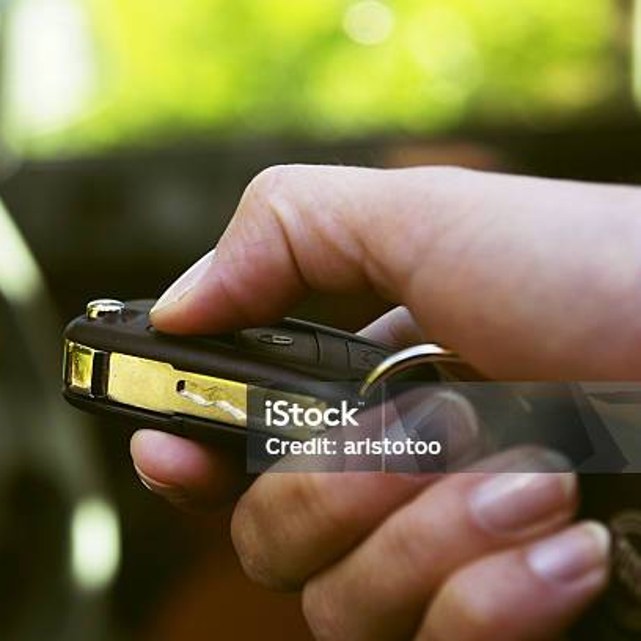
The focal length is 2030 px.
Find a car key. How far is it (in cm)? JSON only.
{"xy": [205, 371], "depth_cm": 39.9}
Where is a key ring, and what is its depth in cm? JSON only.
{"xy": [407, 363], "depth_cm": 38.8}
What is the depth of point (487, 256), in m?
0.41
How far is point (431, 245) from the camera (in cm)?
41.2
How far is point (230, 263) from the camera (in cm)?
43.6
